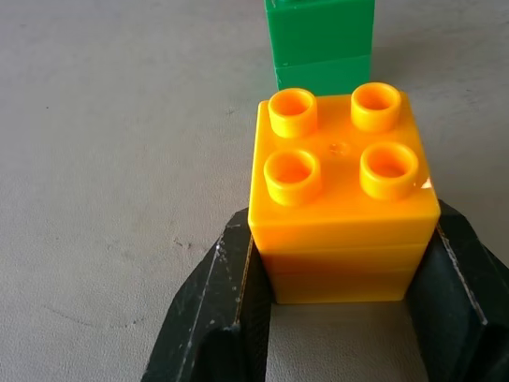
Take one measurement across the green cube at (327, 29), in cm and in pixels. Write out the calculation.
Real size ≈ 3.3 cm
Opposite edges: (269, 29), (372, 29)
Apparent size = 372 - 269 = 103 px
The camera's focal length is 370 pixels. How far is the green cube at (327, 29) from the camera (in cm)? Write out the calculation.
Depth = focal length · real size / apparent size = 370 · 3.3 / 103 = 11.9 cm
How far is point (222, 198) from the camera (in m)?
0.106
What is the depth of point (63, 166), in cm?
12.2
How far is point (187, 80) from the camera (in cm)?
14.5
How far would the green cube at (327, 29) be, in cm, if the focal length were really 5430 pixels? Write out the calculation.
Depth = focal length · real size / apparent size = 5430 · 3.3 / 103 = 174.0 cm
